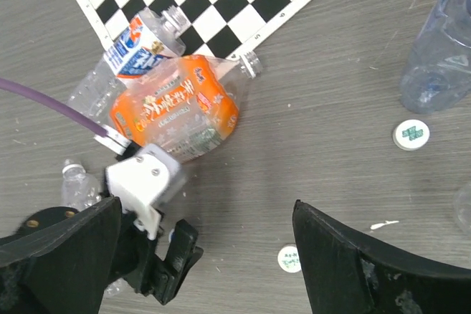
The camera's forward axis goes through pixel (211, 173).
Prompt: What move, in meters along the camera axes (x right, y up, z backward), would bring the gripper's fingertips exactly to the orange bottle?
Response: [-0.040, 0.090, -0.218]

